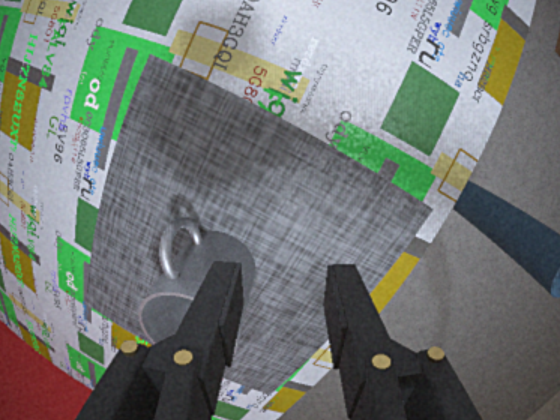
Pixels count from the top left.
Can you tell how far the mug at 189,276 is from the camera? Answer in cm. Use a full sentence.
The z-distance from the camera to the mug at 189,276 is 21.3 centimetres.

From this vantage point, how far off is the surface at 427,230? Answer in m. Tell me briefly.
The depth of the surface at 427,230 is 0.277 metres.

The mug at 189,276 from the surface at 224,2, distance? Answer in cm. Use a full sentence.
The actual distance between the mug at 189,276 and the surface at 224,2 is close to 24.4 centimetres.

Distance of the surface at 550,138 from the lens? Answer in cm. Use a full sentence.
The surface at 550,138 has a depth from the camera of 90.4 centimetres.

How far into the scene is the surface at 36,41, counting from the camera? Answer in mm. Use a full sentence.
The range from the camera to the surface at 36,41 is 220 millimetres.

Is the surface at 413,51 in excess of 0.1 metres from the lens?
Yes.

